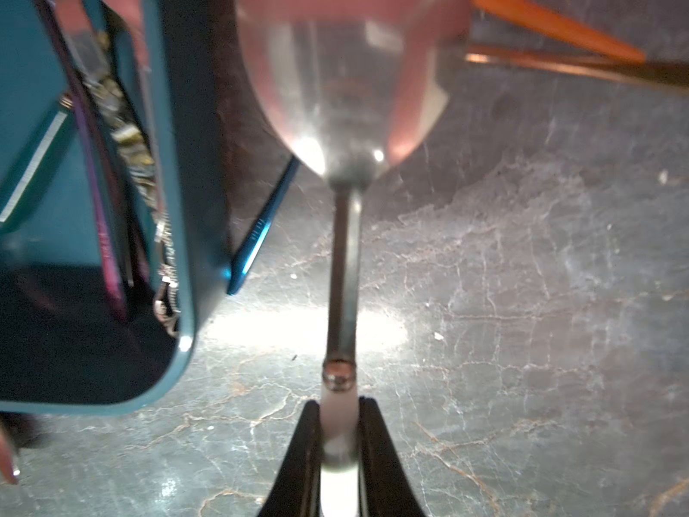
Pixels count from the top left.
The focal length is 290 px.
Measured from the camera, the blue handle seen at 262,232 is 6.7 inches away.
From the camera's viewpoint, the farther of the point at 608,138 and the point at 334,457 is the point at 608,138.
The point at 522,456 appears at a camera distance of 8.0 inches.
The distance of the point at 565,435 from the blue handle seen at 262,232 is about 9.1 inches.
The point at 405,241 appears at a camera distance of 6.6 inches.
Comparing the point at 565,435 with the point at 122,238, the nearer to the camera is the point at 122,238.
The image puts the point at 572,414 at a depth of 7.6 inches.
